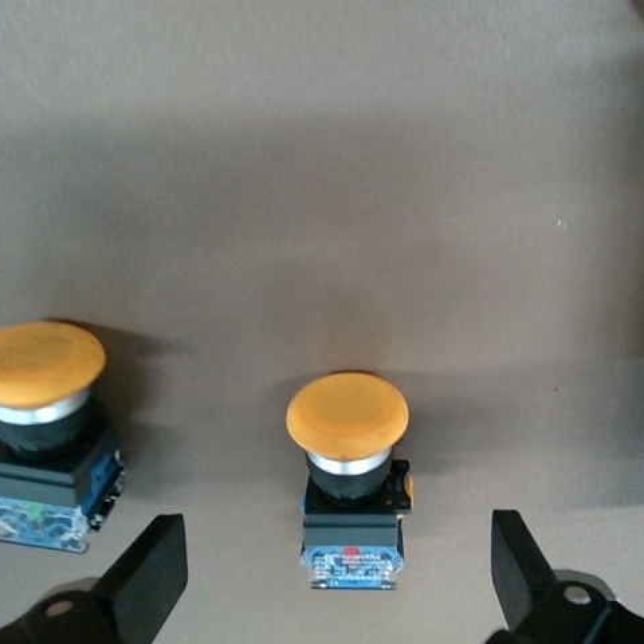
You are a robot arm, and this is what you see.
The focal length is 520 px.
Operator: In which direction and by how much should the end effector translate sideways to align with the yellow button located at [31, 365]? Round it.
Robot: left: 9 cm
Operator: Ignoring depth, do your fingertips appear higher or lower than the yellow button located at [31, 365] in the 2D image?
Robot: lower
